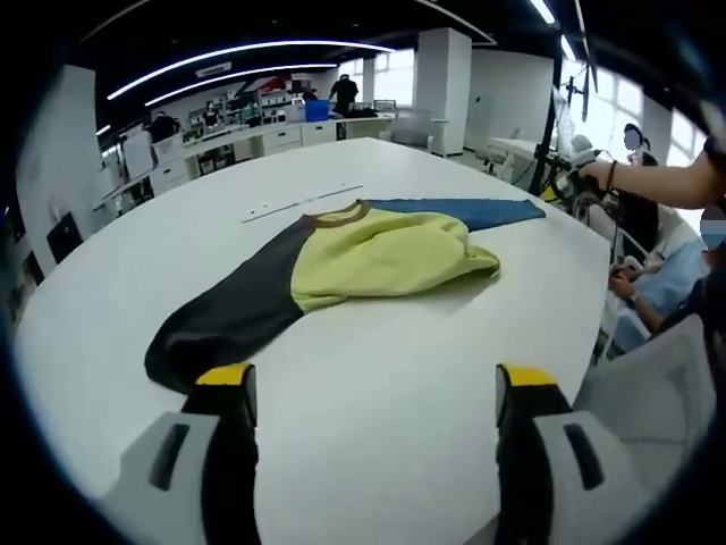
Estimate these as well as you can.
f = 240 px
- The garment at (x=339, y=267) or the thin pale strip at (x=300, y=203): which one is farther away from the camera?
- The thin pale strip.
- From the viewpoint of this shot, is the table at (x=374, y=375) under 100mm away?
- Nope.
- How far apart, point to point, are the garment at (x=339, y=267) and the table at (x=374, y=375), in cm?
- 15.3cm.
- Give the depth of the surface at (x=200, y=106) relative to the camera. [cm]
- 351.2cm.
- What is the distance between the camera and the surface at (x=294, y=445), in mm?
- 152mm.
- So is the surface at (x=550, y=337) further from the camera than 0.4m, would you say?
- Nope.
